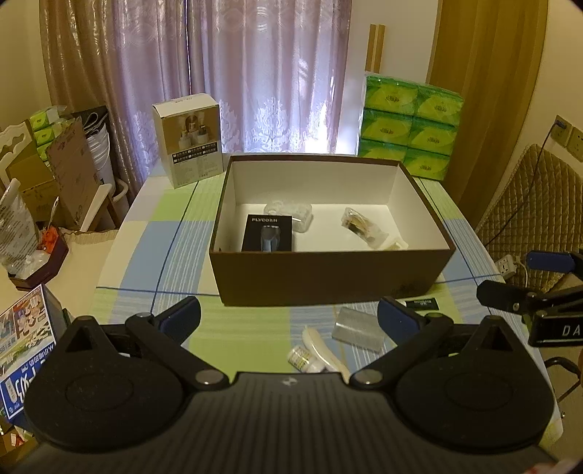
<question>Does the photo show a frosted plastic packet? Write 1 for yes and 0 for no.</question>
<answer>1</answer>
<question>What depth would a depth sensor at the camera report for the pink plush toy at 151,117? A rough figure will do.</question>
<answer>Not in frame.</answer>
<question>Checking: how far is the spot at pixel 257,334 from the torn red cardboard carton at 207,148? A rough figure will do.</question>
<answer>No torn red cardboard carton in this image.</answer>
<question>Find a brown open box and give the pixel.</question>
<answer>328,281</answer>
